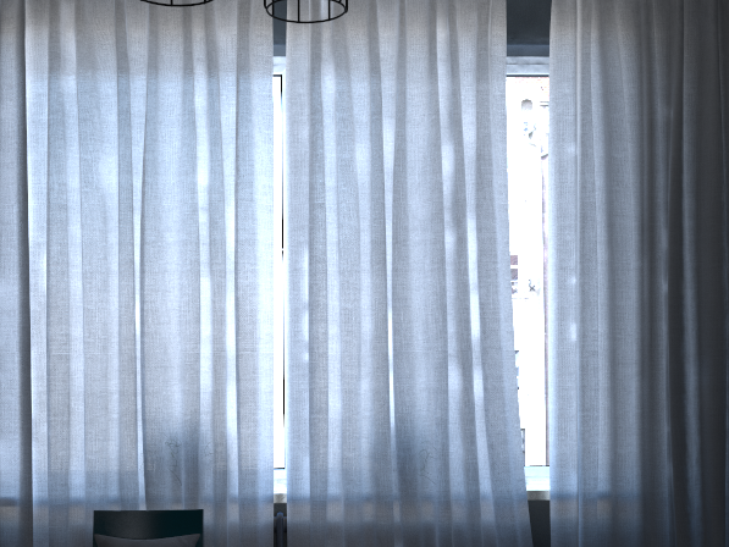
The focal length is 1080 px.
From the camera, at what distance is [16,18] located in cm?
414

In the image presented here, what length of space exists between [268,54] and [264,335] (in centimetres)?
107

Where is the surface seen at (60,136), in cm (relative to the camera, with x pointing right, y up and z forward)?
(-114, 51, 407)

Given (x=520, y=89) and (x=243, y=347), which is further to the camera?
(x=520, y=89)

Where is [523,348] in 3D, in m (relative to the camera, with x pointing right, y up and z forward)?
(0.67, -0.32, 4.59)

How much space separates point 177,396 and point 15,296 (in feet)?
2.37

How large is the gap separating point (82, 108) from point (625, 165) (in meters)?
2.06

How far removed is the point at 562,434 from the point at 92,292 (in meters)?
1.86

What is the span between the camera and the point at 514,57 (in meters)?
4.67

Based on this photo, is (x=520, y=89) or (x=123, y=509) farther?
(x=520, y=89)

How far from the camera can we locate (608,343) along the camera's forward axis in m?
4.19

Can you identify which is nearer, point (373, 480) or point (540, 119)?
point (373, 480)

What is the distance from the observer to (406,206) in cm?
414

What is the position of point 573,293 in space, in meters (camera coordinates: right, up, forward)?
(0.80, -0.08, 4.19)

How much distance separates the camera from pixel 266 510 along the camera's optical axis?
13.3ft

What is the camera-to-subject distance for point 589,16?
4.24 meters

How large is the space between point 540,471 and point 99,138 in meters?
2.24

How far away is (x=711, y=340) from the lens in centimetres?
418

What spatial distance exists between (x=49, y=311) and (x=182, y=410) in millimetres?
618

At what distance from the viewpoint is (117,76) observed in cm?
410

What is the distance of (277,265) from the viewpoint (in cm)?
455
